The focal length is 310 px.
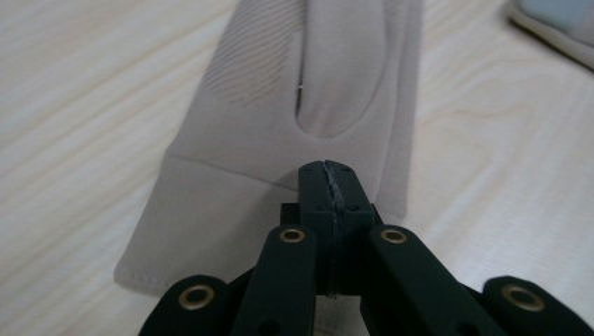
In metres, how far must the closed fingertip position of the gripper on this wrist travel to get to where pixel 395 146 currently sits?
0.04

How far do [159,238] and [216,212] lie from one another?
3.2 centimetres

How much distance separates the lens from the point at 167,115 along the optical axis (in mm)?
131

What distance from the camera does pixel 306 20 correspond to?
0.14m

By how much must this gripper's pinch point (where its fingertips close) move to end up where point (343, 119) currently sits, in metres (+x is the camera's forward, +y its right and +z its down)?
(0.003, 0.008, -0.026)

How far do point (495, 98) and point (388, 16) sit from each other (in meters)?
0.06

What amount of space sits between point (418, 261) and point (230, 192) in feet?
0.20

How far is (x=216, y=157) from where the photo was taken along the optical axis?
0.11m

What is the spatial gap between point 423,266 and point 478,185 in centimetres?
7.7

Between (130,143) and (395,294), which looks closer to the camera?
(395,294)

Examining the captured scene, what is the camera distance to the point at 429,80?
0.453 feet

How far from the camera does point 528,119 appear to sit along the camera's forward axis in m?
0.13

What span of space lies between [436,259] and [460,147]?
0.08 metres

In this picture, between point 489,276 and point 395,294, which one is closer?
point 395,294

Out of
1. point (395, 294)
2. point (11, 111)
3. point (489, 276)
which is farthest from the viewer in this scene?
point (11, 111)

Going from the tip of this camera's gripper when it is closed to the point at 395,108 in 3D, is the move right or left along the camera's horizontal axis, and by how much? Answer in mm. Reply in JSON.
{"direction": "right", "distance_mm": 33}

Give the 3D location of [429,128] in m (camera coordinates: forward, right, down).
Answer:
(0.129, 0.056, -0.017)

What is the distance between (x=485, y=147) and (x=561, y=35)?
0.228 feet

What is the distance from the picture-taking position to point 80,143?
12.7 cm

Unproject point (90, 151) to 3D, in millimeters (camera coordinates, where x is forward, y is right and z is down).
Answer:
(125, -86, -7)

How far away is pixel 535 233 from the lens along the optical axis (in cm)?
11.3

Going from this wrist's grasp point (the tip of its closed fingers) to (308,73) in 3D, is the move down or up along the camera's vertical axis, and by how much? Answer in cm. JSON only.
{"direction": "up", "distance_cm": 4.7}

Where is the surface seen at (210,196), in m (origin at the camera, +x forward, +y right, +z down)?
(0.099, -0.028, 0.009)

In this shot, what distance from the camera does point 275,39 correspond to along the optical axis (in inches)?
5.40

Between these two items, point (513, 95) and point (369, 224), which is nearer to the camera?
point (369, 224)

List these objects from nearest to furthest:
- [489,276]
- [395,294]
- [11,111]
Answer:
[395,294] < [489,276] < [11,111]

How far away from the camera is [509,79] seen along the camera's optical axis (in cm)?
13.9
